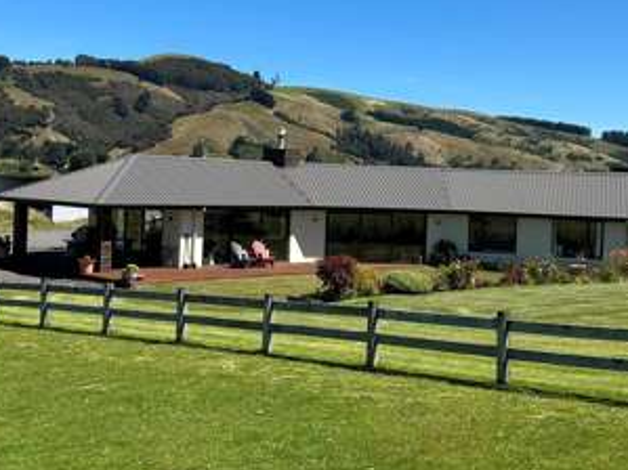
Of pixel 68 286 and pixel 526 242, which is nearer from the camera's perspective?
pixel 68 286

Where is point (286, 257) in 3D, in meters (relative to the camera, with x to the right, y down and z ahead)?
(-1.33, 1.05, 43.79)

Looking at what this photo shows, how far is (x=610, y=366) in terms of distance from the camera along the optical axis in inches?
508

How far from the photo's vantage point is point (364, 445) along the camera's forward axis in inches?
421

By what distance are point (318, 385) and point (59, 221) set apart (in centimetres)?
5641

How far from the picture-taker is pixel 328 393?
44.0 feet

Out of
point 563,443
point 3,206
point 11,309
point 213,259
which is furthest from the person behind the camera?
point 3,206

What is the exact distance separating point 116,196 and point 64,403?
2531 centimetres

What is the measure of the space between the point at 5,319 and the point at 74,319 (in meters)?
1.90

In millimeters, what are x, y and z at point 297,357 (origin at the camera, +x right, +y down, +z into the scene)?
(-308, 2218, 16493)

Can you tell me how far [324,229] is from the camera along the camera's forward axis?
1788 inches

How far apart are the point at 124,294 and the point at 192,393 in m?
6.71

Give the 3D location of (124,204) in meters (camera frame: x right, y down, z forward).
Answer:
(-7.72, -1.25, 36.80)

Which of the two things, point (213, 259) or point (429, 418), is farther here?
point (213, 259)

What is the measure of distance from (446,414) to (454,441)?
131 centimetres

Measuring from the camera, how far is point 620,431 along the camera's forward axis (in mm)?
11042

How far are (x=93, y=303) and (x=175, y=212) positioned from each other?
12800 mm

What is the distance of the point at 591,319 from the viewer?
87.6 feet

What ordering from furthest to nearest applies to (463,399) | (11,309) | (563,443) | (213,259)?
1. (213,259)
2. (11,309)
3. (463,399)
4. (563,443)

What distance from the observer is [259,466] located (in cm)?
998

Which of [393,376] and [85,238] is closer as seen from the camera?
[393,376]

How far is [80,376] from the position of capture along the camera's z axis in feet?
49.1

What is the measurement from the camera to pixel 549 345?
65.9 feet
